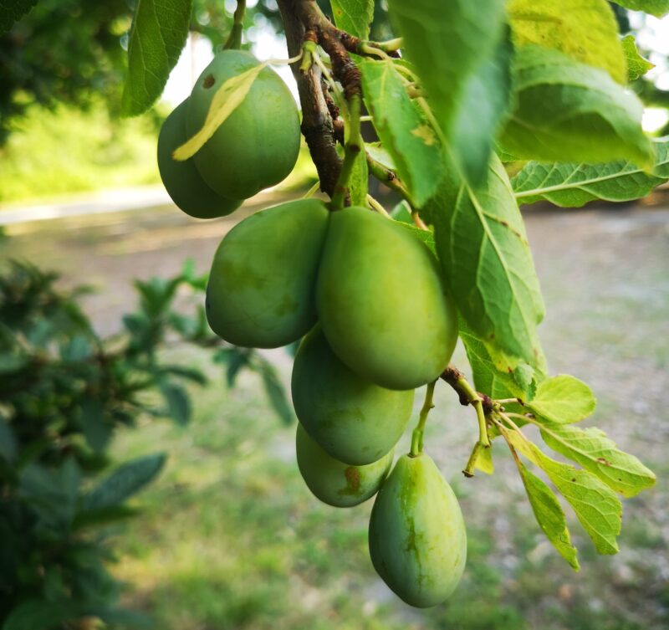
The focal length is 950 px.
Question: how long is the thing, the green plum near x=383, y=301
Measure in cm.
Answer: 4.3 centimeters

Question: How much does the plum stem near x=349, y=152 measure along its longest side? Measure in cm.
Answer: 2.7 centimeters

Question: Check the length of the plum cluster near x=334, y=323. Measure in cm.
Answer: 14.2 centimeters

